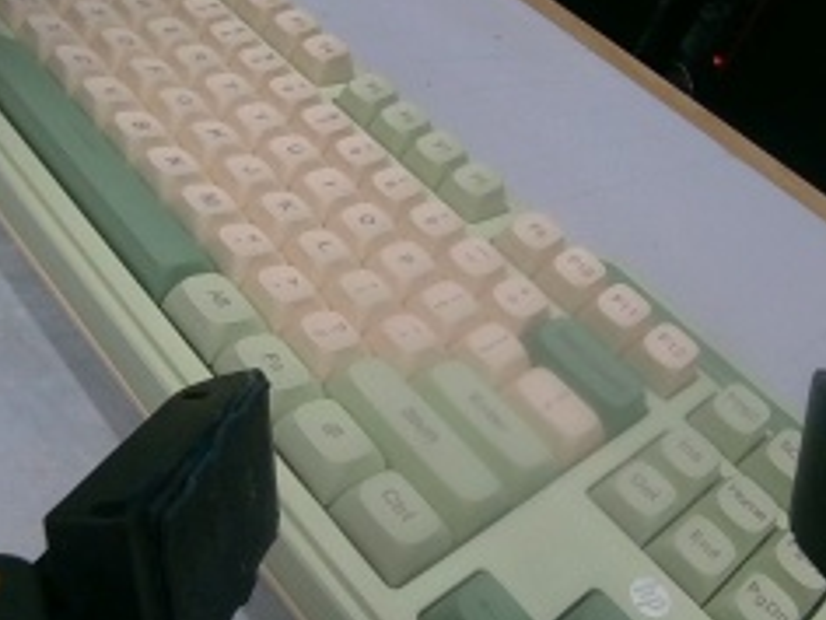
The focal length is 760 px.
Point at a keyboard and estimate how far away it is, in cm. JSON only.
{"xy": [551, 586], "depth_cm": 16.8}
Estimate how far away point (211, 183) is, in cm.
22.2
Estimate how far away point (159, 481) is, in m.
0.070
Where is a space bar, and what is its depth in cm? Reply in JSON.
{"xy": [148, 239], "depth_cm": 19.3}
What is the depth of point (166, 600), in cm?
6.9
